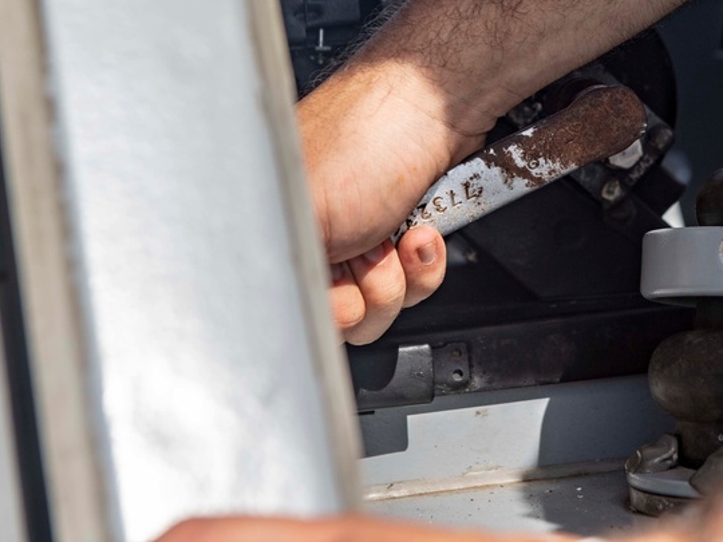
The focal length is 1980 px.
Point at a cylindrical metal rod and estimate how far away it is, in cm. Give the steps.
Location: (532, 158)
Edges: (392, 236), (641, 102)
Span in pixels = √((641 - 392)² + (236 - 102)²) = 283 px
Physical span ≈ 16.0 cm
Distance = focal length · physical span / span in pixels = 1980 · 16.0 / 283 = 111.9 cm
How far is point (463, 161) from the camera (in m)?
1.12
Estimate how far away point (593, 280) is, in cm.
121.6
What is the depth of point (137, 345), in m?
0.67
